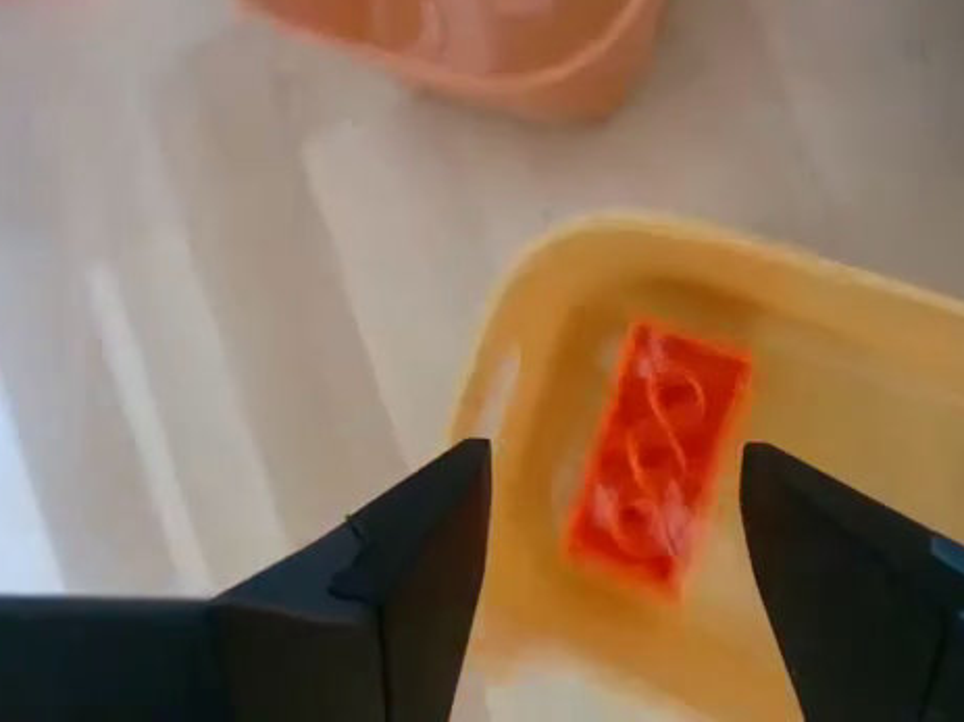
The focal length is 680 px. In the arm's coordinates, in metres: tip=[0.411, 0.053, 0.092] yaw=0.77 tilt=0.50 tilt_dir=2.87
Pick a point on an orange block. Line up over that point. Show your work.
Orange block: pixel (638, 514)
Spot straight below the gripper: (675, 443)
Gap right in the image ≈ -0.010 m
Gap up in the image ≈ -0.021 m
Image right, in the arm's axes = (cos(yaw), sin(yaw)) = (cos(0.77), sin(0.77)) = (0.718, 0.696)
Image up, in the arm's axes = (-sin(yaw), cos(yaw)) = (-0.696, 0.718)
Move = gap right · image right + gap up · image up = -0.010 · (0.718, 0.696) + (-0.021) · (-0.696, 0.718) = (0.007, -0.022) m
Target = tip + move = (0.411, 0.053) + (0.007, -0.022) = (0.418, 0.031) m
Length of the move = √(0.007² + (-0.022)²) = 0.023 m
Lined up to begin with (within 0.02 m)? 0.023 ≥ 0.02, so no
